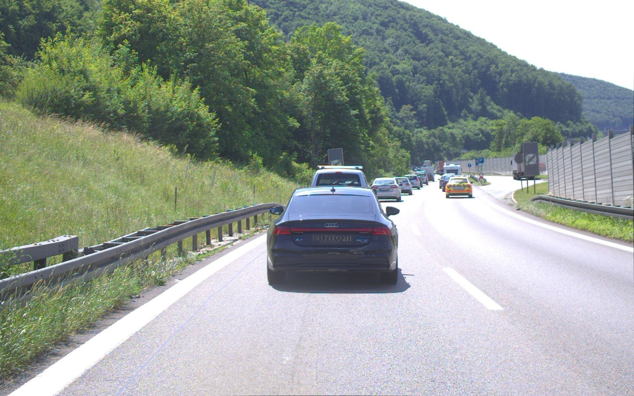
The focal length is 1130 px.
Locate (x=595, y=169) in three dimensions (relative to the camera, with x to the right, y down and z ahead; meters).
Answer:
(11.91, -1.02, 47.95)

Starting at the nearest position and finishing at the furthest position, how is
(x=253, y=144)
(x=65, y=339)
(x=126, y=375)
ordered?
1. (x=126, y=375)
2. (x=65, y=339)
3. (x=253, y=144)

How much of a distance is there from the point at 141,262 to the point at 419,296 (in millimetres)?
3696

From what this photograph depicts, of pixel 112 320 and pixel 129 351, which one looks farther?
pixel 112 320

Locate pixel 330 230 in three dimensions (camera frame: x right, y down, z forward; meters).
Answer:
(0.20, 0.49, 15.20)

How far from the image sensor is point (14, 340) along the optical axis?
28.4ft

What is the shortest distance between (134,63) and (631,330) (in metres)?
58.1

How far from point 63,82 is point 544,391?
54.4 m

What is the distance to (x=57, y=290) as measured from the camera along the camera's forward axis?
10.3 metres

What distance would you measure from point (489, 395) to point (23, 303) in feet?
11.9

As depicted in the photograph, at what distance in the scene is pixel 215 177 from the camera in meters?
52.4

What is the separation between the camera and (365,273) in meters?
15.3

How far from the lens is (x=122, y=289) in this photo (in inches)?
498

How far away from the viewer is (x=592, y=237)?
1144 inches

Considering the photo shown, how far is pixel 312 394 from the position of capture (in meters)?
8.05

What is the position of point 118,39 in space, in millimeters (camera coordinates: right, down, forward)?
(-13852, -10818, 79600)

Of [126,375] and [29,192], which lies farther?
[29,192]

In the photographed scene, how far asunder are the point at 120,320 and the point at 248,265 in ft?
25.7

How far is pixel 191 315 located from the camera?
12589 mm

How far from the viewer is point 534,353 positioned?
1014 cm

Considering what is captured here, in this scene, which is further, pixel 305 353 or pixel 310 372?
pixel 305 353

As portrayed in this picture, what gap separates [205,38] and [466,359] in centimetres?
6819

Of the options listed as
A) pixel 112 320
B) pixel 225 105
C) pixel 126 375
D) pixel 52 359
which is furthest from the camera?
pixel 225 105
